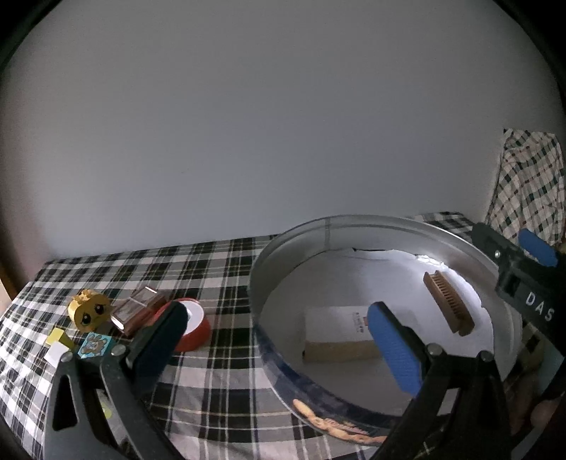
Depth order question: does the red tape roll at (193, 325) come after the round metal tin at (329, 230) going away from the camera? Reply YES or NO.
NO
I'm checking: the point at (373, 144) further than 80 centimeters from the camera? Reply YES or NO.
NO
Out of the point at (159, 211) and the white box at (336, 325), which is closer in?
The white box at (336, 325) is closer to the camera.
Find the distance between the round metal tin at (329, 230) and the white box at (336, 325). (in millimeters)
I get 153 millimeters.
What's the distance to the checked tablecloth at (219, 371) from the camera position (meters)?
Approximately 0.162 meters.
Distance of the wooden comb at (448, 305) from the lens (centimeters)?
It's 17.2 centimeters away.
